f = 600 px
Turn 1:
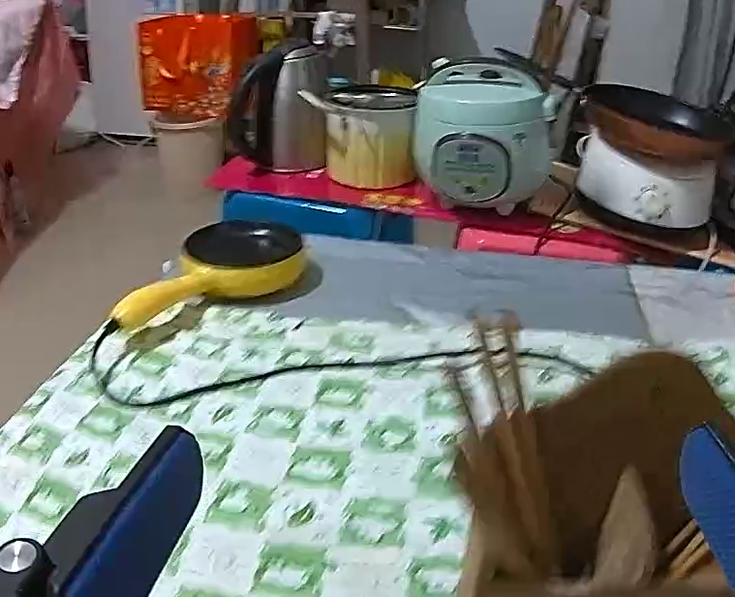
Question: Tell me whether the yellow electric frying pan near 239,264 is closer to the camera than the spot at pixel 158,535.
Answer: No

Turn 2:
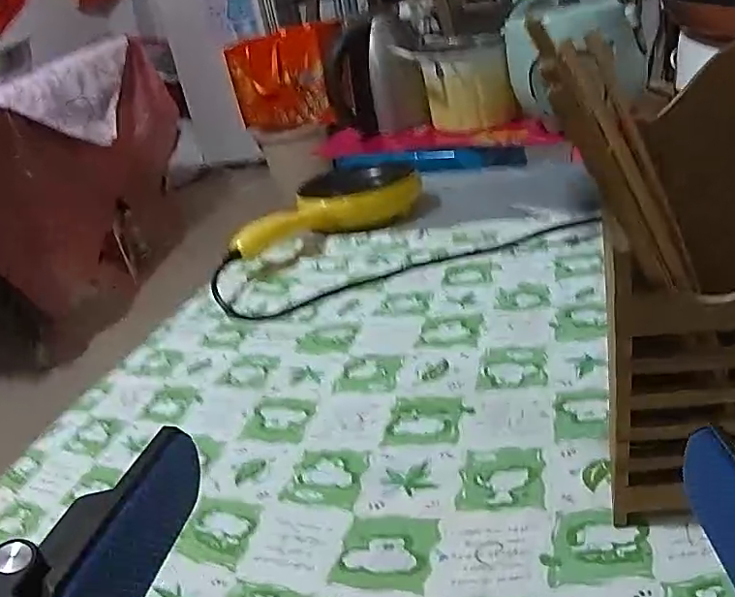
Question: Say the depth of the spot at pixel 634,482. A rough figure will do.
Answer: 227 mm

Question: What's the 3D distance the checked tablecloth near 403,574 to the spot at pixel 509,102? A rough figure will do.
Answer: 836 mm

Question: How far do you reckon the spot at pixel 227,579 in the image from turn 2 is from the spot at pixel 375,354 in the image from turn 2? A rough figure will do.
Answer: 195 mm

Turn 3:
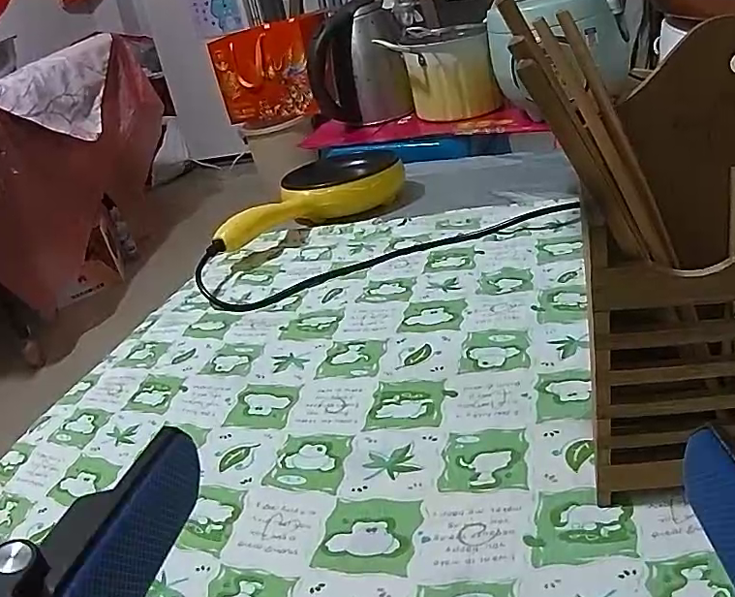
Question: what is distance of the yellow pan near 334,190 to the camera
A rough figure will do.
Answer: 654 mm

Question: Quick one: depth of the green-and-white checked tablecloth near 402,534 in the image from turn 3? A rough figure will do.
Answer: 255 mm

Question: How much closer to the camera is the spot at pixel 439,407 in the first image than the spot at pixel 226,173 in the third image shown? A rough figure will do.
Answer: 2053 mm

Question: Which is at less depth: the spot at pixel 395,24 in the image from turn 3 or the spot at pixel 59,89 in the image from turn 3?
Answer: The spot at pixel 395,24 in the image from turn 3

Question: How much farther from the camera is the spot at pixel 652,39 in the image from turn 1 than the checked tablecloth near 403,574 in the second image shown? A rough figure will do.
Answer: 1631 mm

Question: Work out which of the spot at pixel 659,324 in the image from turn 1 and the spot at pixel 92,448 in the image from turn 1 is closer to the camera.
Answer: The spot at pixel 92,448 in the image from turn 1

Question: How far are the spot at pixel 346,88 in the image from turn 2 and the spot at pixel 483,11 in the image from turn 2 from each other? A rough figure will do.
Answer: 1219 mm

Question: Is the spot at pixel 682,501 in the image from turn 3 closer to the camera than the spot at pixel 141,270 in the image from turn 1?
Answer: Yes

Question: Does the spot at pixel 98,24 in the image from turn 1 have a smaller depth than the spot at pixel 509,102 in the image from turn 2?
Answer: No

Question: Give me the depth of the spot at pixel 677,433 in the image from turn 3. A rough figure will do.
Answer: 215 mm

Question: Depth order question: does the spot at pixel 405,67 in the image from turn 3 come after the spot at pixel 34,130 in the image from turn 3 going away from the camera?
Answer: No

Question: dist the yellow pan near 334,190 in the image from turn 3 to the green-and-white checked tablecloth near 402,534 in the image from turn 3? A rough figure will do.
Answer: 461 mm

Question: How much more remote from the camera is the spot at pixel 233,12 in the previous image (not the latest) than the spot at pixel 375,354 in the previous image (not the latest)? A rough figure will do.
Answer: 1803 mm

